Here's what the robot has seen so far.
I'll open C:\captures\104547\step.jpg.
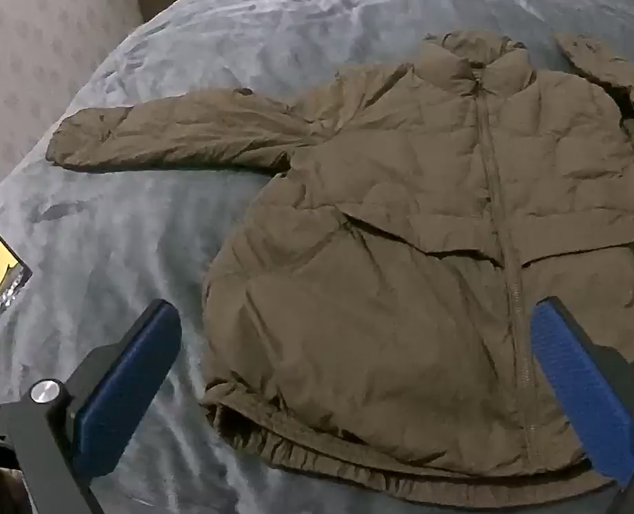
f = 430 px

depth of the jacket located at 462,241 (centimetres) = 36
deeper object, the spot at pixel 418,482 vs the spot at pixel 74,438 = spot at pixel 418,482
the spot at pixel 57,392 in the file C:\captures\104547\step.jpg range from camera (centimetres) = 8
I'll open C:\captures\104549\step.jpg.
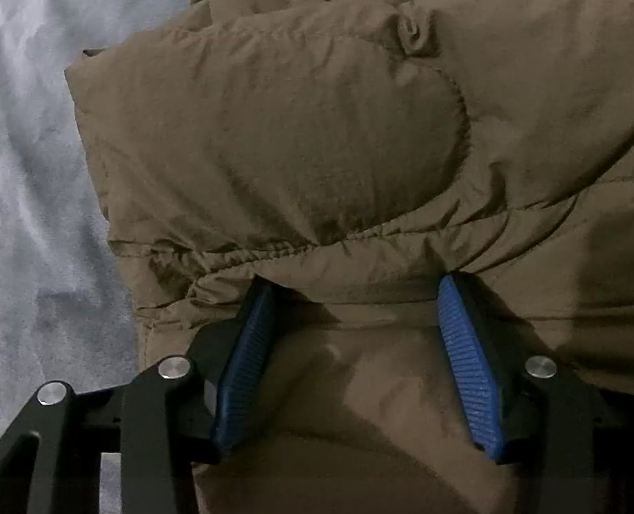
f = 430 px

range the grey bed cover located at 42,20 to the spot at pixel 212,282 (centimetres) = 24
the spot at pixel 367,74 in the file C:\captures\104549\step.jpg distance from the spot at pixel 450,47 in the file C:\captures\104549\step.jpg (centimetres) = 2
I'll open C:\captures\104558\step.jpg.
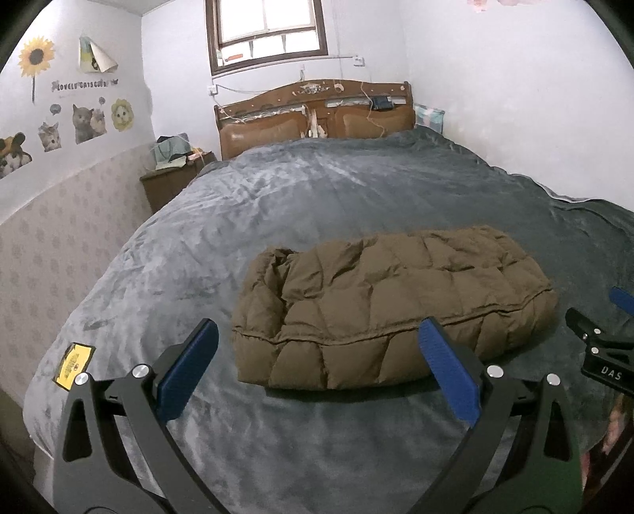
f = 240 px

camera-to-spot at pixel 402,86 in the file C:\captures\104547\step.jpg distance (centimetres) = 56
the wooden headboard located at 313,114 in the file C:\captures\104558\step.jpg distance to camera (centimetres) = 180
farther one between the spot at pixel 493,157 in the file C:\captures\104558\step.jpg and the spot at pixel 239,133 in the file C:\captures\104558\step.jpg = spot at pixel 239,133 in the file C:\captures\104558\step.jpg
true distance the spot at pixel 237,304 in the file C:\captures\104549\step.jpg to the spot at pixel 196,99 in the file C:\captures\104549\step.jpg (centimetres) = 5
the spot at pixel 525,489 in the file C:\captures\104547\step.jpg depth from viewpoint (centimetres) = 25
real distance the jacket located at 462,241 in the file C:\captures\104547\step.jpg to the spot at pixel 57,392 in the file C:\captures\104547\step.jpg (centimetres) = 34
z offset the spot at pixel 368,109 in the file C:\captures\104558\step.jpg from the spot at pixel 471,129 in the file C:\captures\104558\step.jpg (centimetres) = 77
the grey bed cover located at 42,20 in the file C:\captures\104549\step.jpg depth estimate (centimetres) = 20
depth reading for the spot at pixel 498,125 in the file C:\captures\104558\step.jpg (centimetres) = 82
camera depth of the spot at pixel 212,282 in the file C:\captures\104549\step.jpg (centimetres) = 11
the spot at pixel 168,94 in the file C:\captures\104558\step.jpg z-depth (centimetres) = 158
